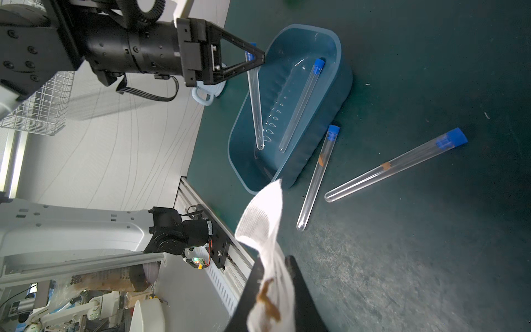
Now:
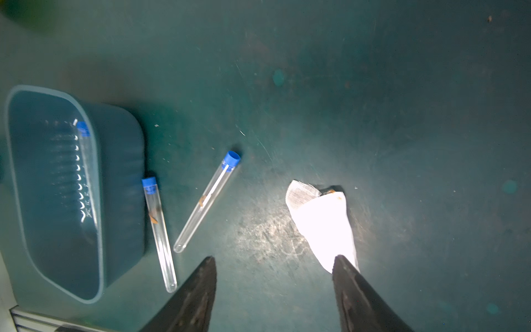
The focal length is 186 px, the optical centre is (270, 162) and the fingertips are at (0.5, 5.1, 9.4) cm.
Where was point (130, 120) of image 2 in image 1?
[352, 71]
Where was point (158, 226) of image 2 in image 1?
[320, 170]
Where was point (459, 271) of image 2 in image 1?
out of view
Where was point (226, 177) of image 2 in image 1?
[434, 154]
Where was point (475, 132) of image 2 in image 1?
out of view
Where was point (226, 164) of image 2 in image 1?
[449, 139]
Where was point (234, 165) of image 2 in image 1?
[455, 145]
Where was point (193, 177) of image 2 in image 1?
[383, 142]
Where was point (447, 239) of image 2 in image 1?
out of view
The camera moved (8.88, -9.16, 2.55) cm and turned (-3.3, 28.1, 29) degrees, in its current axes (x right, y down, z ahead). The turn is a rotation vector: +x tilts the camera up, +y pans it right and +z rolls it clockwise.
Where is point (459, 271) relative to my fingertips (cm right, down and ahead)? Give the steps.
Match in image 1: out of view, so can't triangulate
Depth ~ 16.3 cm
Right of the camera ~ 16.6 cm
Down from the camera ~ 9.0 cm
From the fingertips = (right, down, depth) - fingertips = (16.6, 9.0, 16.3) - (0.5, 5.1, 9.4) = (16.1, 3.9, 6.9) cm
Between the fingers? no
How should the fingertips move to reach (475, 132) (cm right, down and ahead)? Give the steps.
Match in image 1: out of view, so can't triangulate
Depth ~ 14.8 cm
Right of the camera ~ 16.3 cm
Down from the camera ~ -2.2 cm
From the fingertips = (right, down, depth) - fingertips = (16.3, -2.2, 14.8) - (0.5, 5.1, 9.4) = (15.8, -7.3, 5.4) cm
Between the fingers? no
